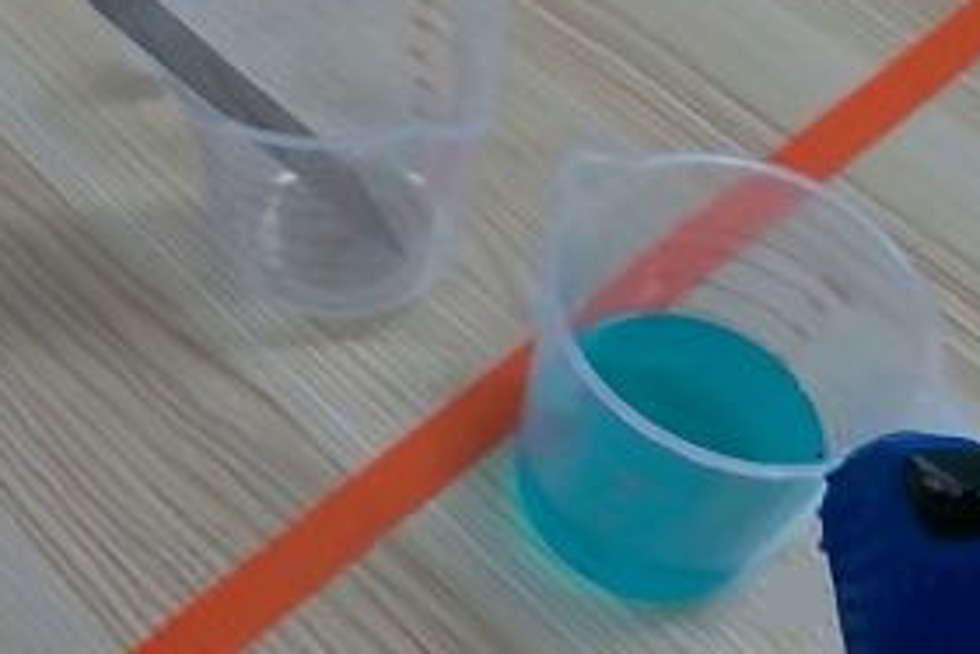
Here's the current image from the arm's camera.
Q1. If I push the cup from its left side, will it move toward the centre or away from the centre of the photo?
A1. away from the centre

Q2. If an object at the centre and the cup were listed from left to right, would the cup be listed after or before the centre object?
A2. after

